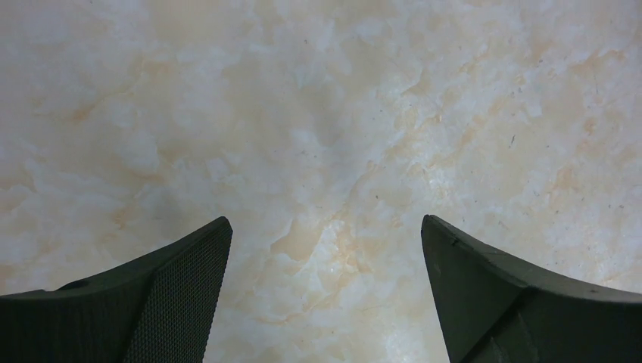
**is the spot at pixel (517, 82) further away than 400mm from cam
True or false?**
False.

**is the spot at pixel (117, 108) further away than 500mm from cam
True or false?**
False.

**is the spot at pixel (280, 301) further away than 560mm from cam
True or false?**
False.

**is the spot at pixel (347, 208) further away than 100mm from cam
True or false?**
True.

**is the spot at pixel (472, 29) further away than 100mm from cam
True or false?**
True.

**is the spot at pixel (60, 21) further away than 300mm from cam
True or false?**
False.

